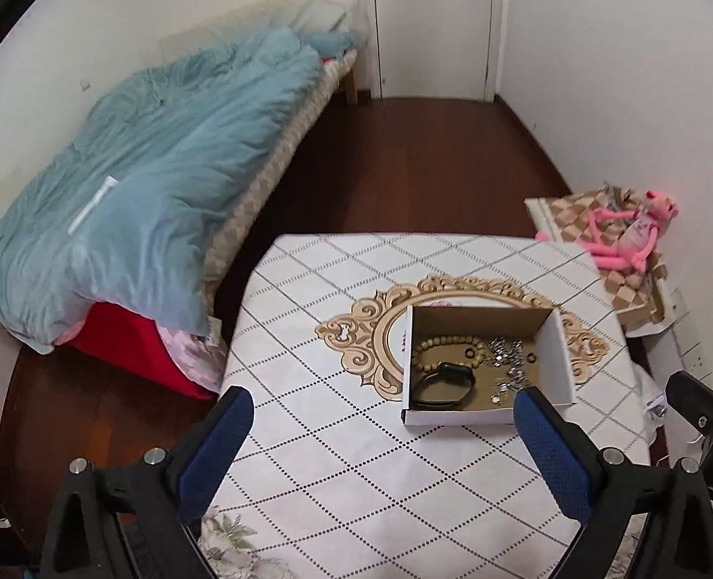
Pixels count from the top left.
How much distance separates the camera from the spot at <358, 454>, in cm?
Approximately 31.5 centimetres.

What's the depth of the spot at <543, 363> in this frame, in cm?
Approximately 33.2 centimetres.

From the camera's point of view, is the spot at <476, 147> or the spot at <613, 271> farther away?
The spot at <476, 147>.

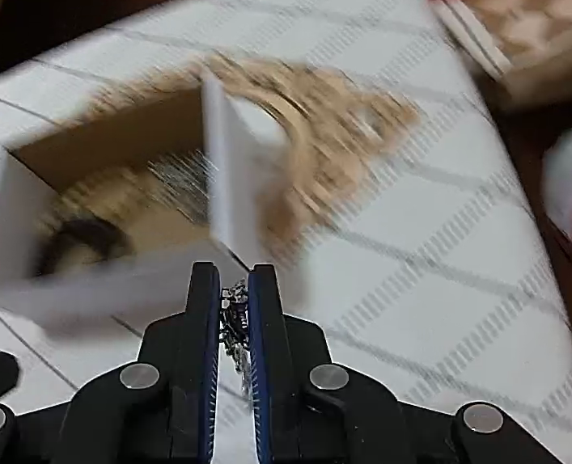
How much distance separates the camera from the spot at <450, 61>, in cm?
Approximately 33.0 centimetres.

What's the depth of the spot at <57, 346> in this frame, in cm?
Approximately 32.1 centimetres.

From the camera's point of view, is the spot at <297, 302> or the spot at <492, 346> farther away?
The spot at <297, 302>.

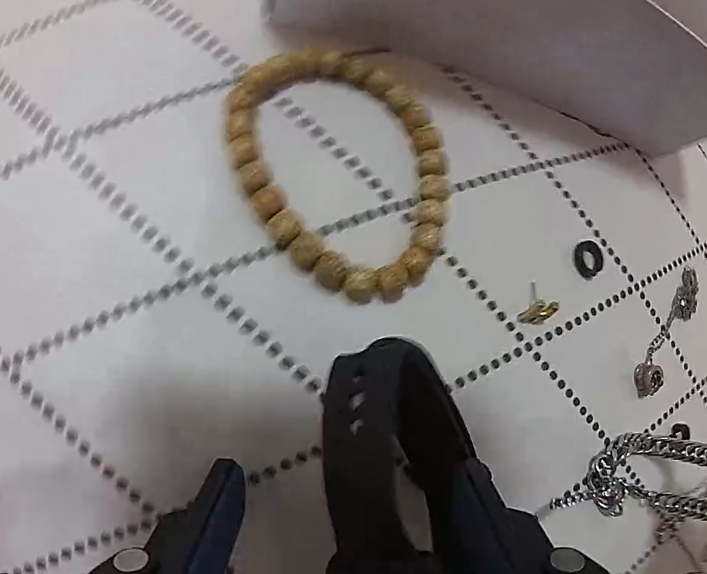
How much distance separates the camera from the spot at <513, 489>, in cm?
Approximately 14.1 centimetres.

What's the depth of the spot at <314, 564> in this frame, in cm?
Approximately 12.0 centimetres.

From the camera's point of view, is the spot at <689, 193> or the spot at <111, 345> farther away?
The spot at <689, 193>.

